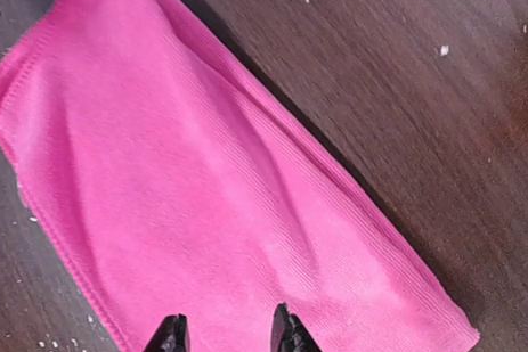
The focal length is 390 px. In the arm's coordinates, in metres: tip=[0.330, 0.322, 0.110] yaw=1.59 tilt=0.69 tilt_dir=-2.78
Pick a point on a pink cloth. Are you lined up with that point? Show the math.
Pink cloth: pixel (181, 195)
Spot straight below the gripper: (279, 280)
Gap right in the picture ≈ -0.049 m
Gap up in the picture ≈ 0.042 m
Picture right, in the arm's axes = (cos(yaw), sin(yaw)) = (cos(1.59), sin(1.59)) = (-0.019, 1.000)
Picture up, in the arm's axes = (-sin(yaw), cos(yaw)) = (-1.000, -0.019)
Move = gap right × picture right + gap up × picture up = -0.049 × (-0.019, 1.000) + 0.042 × (-1.000, -0.019) = (-0.041, -0.050) m
New position = tip + move = (0.330, 0.322) + (-0.041, -0.050) = (0.289, 0.272) m
Distance to move = √((-0.041)² + (-0.050)²) = 0.065 m
Lined up (within 0.02 m)? 0.065 ≥ 0.02, so no
